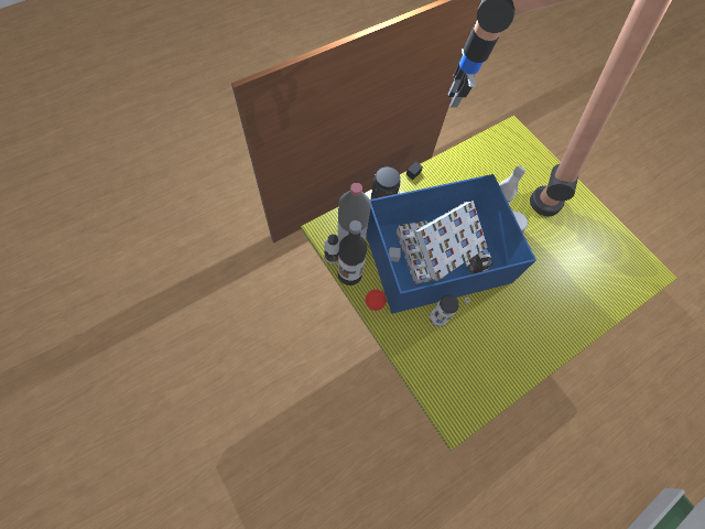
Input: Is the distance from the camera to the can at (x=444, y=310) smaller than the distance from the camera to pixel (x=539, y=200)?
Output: yes
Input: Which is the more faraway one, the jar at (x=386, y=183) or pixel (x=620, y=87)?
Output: That would be the jar at (x=386, y=183).
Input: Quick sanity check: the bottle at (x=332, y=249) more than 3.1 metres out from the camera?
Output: no
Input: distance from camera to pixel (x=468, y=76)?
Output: Somewhere near 1.13 metres.
